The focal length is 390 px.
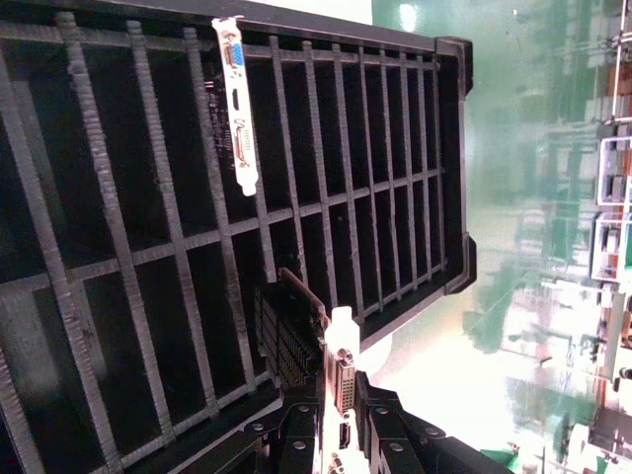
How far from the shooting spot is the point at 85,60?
24.6cm

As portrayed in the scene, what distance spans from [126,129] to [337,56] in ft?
0.70

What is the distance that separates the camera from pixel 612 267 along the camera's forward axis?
5968mm

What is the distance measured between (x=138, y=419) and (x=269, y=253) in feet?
0.54

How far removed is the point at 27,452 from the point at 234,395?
0.466 ft

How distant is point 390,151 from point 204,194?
0.24 metres

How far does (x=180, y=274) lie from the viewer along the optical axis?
0.29m

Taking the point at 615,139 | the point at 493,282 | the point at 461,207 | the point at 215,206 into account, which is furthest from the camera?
the point at 615,139

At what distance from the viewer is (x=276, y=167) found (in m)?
0.35

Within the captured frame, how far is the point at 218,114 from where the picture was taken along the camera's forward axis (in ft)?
0.95

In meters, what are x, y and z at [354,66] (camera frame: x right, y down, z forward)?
(0.038, -0.182, 0.405)

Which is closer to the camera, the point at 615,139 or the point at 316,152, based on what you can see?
the point at 316,152

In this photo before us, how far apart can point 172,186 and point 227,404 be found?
7.37 inches

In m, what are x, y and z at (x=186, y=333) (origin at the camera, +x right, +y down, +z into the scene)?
(-0.105, 0.075, 0.308)

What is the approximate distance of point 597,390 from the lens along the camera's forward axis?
21.978ft

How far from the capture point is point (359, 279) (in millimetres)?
437

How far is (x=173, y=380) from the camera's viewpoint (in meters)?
0.33

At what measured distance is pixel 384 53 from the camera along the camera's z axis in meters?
0.44

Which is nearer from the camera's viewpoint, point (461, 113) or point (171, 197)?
point (171, 197)

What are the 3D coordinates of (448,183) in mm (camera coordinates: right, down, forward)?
(186, -80, 550)

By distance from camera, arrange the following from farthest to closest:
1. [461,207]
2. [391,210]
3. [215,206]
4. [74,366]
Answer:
[461,207] → [391,210] → [215,206] → [74,366]

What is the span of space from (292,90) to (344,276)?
0.664 ft

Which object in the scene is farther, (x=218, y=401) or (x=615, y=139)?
(x=615, y=139)
